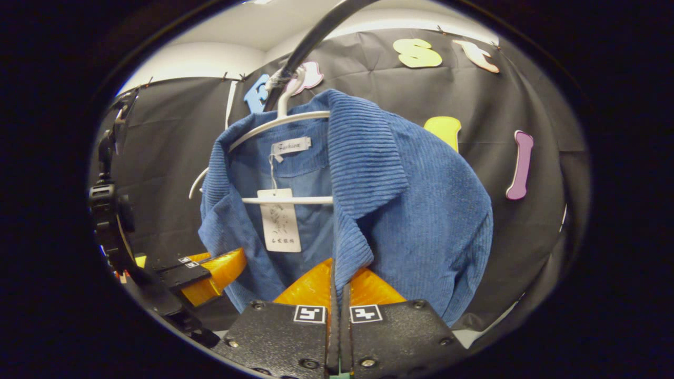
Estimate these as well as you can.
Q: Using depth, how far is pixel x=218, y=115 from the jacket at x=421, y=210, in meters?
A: 1.196 m.
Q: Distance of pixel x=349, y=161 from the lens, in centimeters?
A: 11.7 cm.
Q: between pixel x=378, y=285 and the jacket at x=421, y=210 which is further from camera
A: The jacket at x=421, y=210.
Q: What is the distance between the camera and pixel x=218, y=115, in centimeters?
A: 75.7 cm.
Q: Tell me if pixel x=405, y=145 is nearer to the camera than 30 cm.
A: Yep.
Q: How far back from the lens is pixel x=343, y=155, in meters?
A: 0.118 m.
